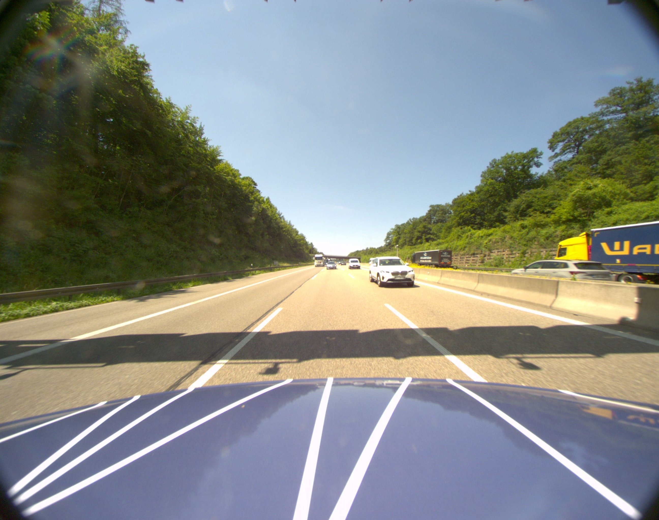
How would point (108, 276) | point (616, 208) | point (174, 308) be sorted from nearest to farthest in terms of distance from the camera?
point (174, 308) < point (108, 276) < point (616, 208)

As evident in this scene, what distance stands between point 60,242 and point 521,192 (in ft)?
300

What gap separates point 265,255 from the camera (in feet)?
177

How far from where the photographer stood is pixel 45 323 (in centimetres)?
694

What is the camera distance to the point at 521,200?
58.2m

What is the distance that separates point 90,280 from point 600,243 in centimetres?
3299

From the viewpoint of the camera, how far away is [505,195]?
239 feet

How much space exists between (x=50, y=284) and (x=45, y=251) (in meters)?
2.75

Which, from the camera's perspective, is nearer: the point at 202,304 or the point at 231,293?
the point at 202,304

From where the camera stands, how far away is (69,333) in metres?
5.85

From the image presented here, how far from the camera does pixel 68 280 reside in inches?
453

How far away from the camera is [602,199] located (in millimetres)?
26101

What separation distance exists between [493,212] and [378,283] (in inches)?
2958

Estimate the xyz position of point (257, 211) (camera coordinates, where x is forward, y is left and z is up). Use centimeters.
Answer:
(5529, 1760, 1230)

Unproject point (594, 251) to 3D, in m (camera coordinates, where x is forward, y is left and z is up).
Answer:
(17.25, -19.64, 0.85)

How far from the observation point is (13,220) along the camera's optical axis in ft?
41.8

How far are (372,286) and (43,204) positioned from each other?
65.9 ft

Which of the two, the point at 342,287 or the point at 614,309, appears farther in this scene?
the point at 342,287

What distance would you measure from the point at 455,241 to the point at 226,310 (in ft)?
202

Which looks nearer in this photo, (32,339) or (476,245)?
(32,339)

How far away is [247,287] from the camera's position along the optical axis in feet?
50.3

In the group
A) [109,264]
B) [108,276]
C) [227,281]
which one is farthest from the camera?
[227,281]

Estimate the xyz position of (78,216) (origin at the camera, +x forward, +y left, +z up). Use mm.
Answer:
(15974, 17403, 3143)
